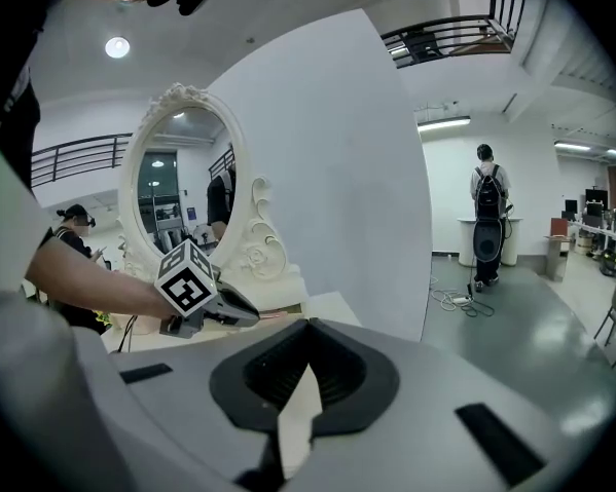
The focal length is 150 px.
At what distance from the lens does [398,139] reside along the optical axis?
0.416m

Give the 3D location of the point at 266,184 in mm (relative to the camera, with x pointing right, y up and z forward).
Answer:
(-119, 179, 424)

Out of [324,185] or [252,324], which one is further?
[324,185]

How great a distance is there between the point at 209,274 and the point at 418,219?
57.4 cm

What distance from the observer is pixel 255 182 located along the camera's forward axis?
0.414 meters

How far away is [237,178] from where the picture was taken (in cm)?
41.1

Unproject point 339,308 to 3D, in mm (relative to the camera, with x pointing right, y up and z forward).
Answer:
(97, -191, 451)

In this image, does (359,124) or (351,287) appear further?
(351,287)

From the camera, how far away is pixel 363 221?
558mm

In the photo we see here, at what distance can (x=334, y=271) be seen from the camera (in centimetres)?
67.0

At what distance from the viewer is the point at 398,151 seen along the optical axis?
42.8 cm

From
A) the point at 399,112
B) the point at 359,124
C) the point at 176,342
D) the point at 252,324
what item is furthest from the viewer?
the point at 359,124

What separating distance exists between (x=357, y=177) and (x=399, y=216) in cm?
20.8

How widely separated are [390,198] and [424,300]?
1.268 ft

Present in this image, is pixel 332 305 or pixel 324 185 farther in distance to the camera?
pixel 324 185

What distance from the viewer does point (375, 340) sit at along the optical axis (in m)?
0.071

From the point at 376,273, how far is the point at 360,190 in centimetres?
32.1

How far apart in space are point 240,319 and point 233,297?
4.8cm

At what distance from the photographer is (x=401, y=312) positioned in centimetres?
52.8

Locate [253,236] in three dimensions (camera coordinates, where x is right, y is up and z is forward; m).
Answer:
(-0.163, 0.028, 0.451)

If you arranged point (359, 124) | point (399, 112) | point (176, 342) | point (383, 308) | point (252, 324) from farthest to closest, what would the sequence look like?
point (383, 308) → point (359, 124) → point (399, 112) → point (176, 342) → point (252, 324)

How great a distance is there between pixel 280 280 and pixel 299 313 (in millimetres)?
133

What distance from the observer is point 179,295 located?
0.561 feet
